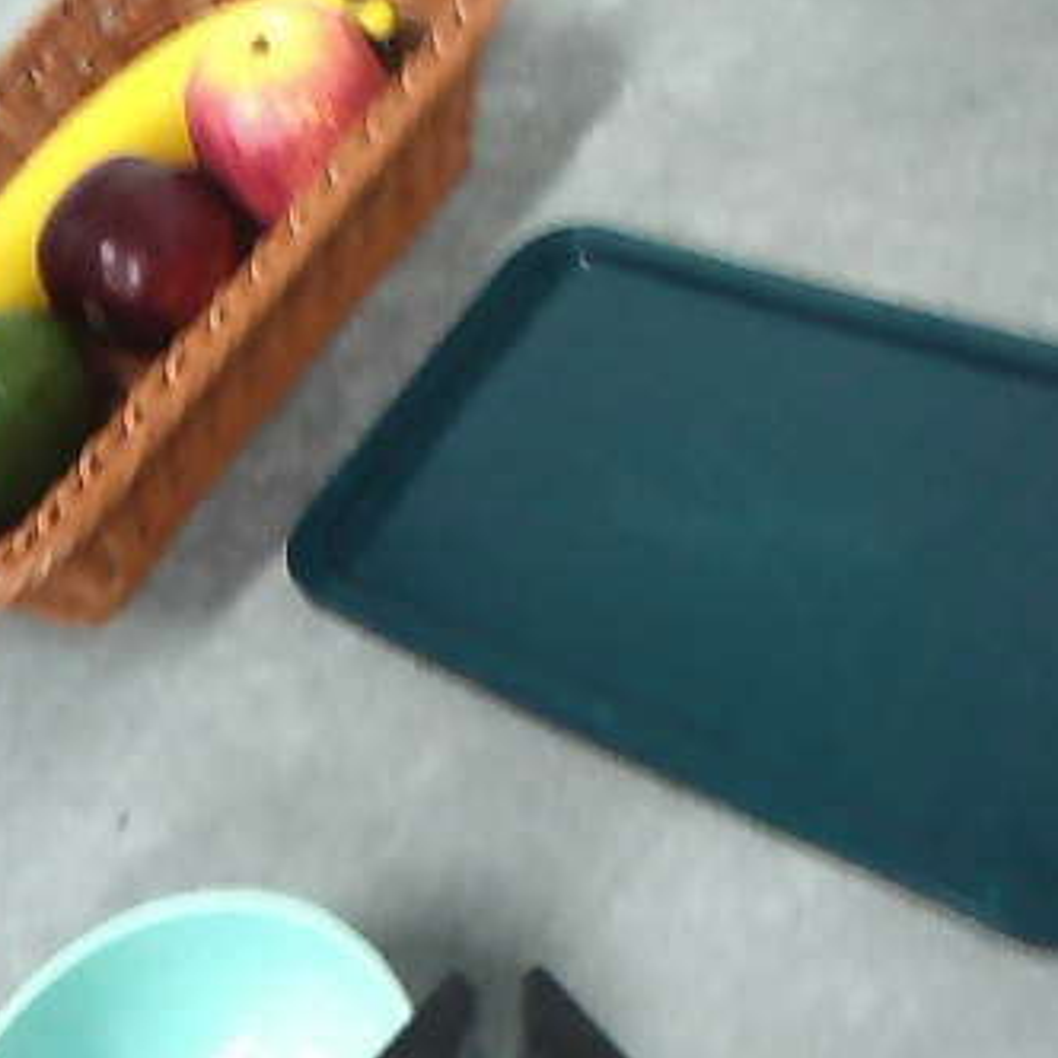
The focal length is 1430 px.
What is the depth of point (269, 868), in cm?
39.7
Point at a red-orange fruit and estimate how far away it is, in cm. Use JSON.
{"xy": [282, 90], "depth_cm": 47.0}
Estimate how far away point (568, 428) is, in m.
0.442
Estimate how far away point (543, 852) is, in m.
0.373
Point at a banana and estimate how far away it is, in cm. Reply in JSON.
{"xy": [74, 173], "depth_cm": 50.8}
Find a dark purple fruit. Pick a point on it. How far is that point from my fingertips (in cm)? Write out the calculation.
Where the fingertips would meet: at (502, 1019), depth ≈ 12.3 cm
Dark purple fruit: at (138, 250), depth ≈ 46.4 cm
Ahead = object depth − fingertip depth = 46.4 − 12.3 = 34.1 cm
Right of the fingertips ≈ -11.4 cm
Down from the fingertips ≈ -16.6 cm
Straight-line distance = √(ahead² + right² + down²) = √(34.1² + (-11.4)² + (-16.6)²) = 39.6 cm
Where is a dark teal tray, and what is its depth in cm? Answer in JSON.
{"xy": [849, 568], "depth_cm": 38.5}
